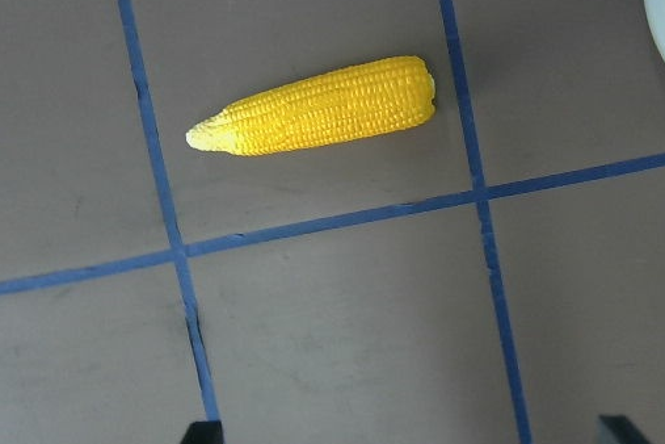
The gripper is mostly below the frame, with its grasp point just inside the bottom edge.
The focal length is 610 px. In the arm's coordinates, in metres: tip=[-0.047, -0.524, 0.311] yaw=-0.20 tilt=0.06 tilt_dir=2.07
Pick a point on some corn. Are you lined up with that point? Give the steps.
Corn: pixel (314, 107)
Where the gripper would land: (388, 263)
Offset right in the picture ~ -0.051 m
Offset up in the picture ~ 0.117 m
Picture right, in the arm's axes = (cos(yaw), sin(yaw)) = (cos(-0.20), sin(-0.20)) = (0.980, -0.199)
Picture up, in the arm's axes = (-sin(yaw), cos(yaw)) = (0.199, 0.980)
Move = offset right * picture right + offset up * picture up = -0.051 * (0.980, -0.199) + 0.117 * (0.199, 0.980) = (-0.027, 0.125) m
New position = tip + move = (-0.047, -0.524) + (-0.027, 0.125) = (-0.074, -0.399) m
Length of the move = sqrt((-0.027)**2 + 0.125**2) = 0.128 m
Lined up (within 0.02 m)? 0.128 >= 0.02, so no
